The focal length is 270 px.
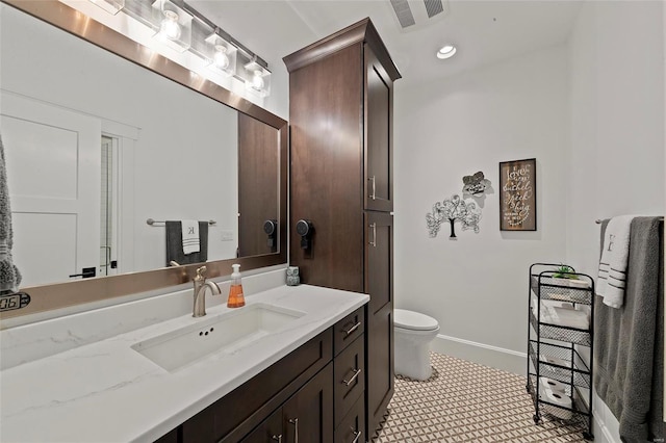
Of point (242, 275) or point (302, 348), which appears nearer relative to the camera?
point (302, 348)

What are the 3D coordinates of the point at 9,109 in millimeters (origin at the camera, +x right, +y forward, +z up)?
(-944, 798, 327)

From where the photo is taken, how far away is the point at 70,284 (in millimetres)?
879

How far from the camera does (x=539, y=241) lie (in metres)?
2.22

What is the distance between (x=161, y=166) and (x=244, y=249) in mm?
578

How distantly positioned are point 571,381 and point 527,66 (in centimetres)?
234

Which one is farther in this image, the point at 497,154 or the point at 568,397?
the point at 497,154

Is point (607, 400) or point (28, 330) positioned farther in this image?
point (607, 400)

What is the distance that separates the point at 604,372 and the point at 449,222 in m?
1.52

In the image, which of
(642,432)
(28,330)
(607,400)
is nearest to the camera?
(28,330)

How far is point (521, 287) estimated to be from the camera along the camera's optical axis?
2281 millimetres

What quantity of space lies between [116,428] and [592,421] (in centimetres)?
236

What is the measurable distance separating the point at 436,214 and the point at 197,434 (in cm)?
246

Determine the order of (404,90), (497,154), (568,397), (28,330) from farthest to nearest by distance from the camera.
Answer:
(404,90) > (497,154) > (568,397) > (28,330)

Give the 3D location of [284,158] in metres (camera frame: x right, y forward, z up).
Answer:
(-0.31, 1.76, 0.41)

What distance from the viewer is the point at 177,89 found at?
1.24 m

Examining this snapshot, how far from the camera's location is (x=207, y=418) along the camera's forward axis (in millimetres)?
642

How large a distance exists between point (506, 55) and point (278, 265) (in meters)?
2.52

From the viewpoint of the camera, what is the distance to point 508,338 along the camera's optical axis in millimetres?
2332

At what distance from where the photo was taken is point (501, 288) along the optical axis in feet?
7.73

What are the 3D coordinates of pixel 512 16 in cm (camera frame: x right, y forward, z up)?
(122, 186, 140)

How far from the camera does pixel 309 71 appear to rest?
169cm

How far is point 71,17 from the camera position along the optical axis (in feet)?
2.98
